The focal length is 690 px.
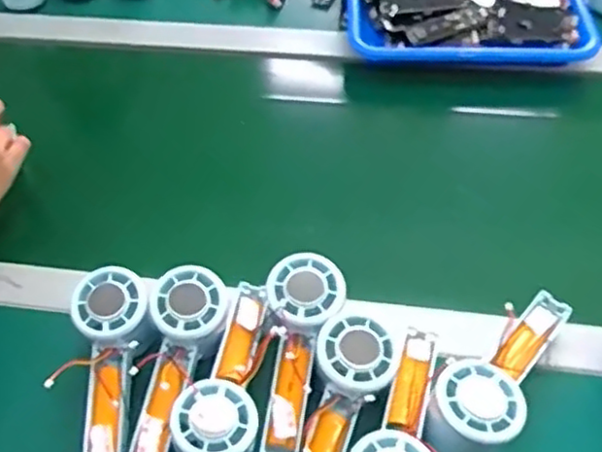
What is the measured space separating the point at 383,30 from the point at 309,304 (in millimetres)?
378

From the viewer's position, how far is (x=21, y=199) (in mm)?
1387

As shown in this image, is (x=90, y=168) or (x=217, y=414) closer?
(x=217, y=414)

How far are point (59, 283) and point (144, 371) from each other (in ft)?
0.487

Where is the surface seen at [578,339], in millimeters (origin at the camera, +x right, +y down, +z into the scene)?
(221, 91, 594)

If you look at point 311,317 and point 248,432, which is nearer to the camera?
point 248,432

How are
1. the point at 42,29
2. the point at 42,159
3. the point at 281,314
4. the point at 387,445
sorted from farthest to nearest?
the point at 42,159
the point at 42,29
the point at 281,314
the point at 387,445

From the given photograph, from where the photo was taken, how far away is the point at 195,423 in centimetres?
46.3

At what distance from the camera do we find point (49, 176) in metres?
1.401

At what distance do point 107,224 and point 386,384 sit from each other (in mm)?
1154

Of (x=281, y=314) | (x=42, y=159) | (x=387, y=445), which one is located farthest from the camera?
(x=42, y=159)

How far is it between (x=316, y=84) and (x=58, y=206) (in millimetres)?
600

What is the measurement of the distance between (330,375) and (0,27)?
608 mm

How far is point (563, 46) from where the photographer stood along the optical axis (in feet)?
2.470

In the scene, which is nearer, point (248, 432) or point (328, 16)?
point (248, 432)

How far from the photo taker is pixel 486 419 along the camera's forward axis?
1.543 ft

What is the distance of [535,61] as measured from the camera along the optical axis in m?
0.751

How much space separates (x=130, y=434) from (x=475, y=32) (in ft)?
1.764

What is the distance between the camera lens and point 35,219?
1.432 metres

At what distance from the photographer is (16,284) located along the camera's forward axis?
1.895 ft

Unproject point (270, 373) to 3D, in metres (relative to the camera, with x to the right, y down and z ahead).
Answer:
(-0.023, 0.105, 0.500)

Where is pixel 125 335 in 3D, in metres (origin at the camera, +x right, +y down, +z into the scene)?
(-0.128, 0.080, 0.495)

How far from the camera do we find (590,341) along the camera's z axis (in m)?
0.592
